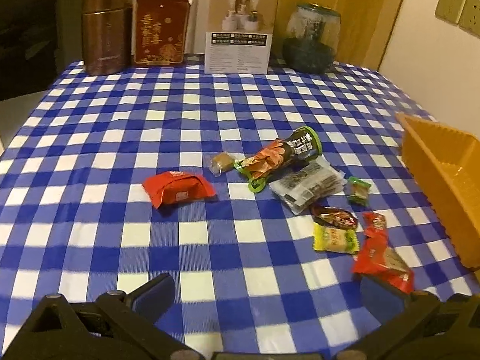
Starting at the brown canister and applying the offset to the yellow candy packet at (333, 239) twice, on which side of the yellow candy packet at (333, 239) do you land, left or right? Answer: right
To nest the yellow candy packet at (333, 239) onto the brown canister, which horizontal direction must the yellow candy packet at (333, 239) move as the camera sees it: left or right? Answer: left
With y measured upward from the image's bottom edge, is the y of the yellow candy packet at (333, 239) greater than the y of the brown canister? Answer: no
